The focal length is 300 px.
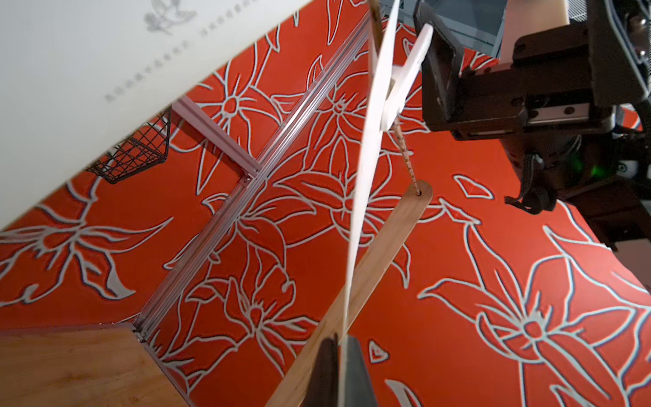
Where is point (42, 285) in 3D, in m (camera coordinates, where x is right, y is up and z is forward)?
(-0.430, -0.116, 0.496)

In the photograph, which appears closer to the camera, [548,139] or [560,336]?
[548,139]

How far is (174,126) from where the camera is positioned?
0.526m

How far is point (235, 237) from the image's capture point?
73.6 centimetres

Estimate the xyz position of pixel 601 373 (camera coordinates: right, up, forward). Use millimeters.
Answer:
(459, -263, 498)

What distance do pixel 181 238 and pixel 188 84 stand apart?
68.2cm

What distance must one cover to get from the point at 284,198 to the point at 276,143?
131 mm

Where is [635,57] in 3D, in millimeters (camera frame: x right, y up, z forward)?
(188, 83, 167)

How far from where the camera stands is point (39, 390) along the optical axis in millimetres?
421

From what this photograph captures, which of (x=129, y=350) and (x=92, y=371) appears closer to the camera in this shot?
(x=92, y=371)

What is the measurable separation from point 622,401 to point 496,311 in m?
0.208

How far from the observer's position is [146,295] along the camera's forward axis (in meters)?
0.684

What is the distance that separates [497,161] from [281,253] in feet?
1.669

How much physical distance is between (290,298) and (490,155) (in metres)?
0.519

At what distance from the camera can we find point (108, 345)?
0.563 m

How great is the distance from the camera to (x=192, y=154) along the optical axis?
0.592 metres

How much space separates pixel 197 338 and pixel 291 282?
231mm

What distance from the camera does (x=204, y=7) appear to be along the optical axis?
0.068 m

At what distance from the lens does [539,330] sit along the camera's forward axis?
534 millimetres

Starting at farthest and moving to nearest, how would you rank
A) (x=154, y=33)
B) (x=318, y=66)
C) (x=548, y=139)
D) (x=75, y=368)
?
(x=318, y=66) → (x=75, y=368) → (x=548, y=139) → (x=154, y=33)

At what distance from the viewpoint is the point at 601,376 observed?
49.7 cm

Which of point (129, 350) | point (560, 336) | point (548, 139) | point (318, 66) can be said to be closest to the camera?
point (548, 139)

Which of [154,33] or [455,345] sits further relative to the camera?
[455,345]
